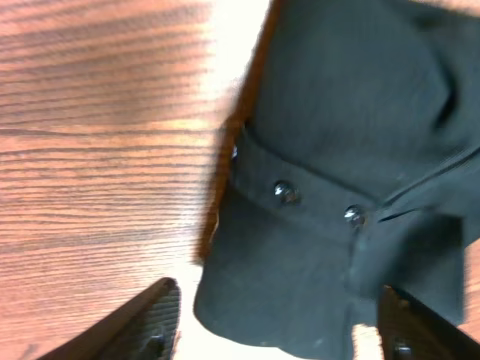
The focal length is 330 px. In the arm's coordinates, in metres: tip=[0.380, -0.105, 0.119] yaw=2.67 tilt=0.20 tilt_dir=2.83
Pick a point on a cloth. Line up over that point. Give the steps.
Cloth: pixel (390, 164)
Spot straight below the gripper: (246, 179)
Offset right in the picture ≈ 0.072 m
Offset up in the picture ≈ 0.011 m
Picture right, in the arm's axes = (cos(yaw), sin(yaw)) = (cos(2.67), sin(2.67)) = (-0.891, 0.454)
Picture up, in the arm's axes = (-sin(yaw), cos(yaw)) = (-0.454, -0.891)
Move = offset right × picture right + offset up × picture up = 0.072 × (-0.891, 0.454) + 0.011 × (-0.454, -0.891) = (-0.069, 0.023) m
Goal = tip + move = (0.380, -0.105) + (-0.069, 0.023) = (0.311, -0.082) m
Distance to move = √((-0.069)² + 0.023²) = 0.073 m
Lined up before moving (within 0.02 m)? 0.073 ≥ 0.02, so no
